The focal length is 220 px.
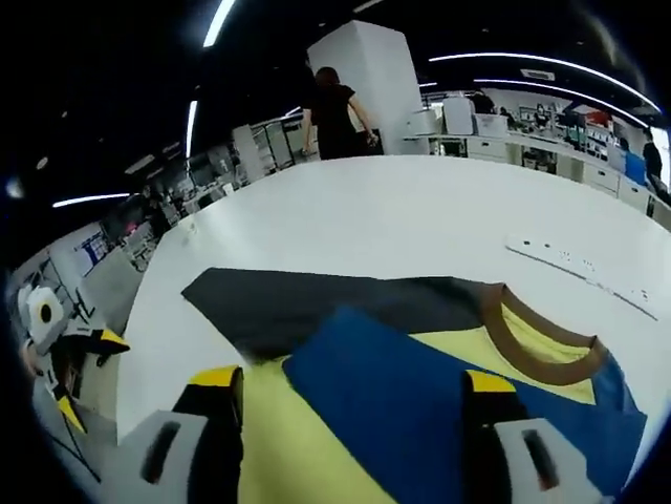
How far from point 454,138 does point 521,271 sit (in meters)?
2.027

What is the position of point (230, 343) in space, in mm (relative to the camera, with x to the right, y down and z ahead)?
(-126, 82, 204)

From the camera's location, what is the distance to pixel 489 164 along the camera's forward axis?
0.594 metres

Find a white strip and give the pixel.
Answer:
(577, 268)

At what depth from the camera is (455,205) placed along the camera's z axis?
36.3cm

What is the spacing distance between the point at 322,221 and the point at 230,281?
0.205 m

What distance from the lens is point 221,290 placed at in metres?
0.294

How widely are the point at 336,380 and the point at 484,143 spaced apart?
2092mm

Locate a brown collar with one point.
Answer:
(545, 352)

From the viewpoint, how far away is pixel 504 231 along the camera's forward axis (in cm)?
26.2

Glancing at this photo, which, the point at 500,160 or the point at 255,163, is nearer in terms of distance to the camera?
the point at 500,160

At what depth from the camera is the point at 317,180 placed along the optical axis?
781 millimetres

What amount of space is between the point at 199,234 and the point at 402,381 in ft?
2.370

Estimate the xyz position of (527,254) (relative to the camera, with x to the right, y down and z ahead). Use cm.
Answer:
(22.8, -1.6, 21.0)

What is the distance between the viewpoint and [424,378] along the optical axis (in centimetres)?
13.3

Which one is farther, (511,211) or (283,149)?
(283,149)

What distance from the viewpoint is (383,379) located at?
0.139 m

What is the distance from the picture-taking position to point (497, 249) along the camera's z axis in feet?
0.770

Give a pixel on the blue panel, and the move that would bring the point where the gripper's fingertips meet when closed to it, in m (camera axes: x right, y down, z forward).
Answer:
(419, 410), offset (0.035, 0.036, -0.013)

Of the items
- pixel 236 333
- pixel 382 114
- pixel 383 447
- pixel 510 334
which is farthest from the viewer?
pixel 382 114
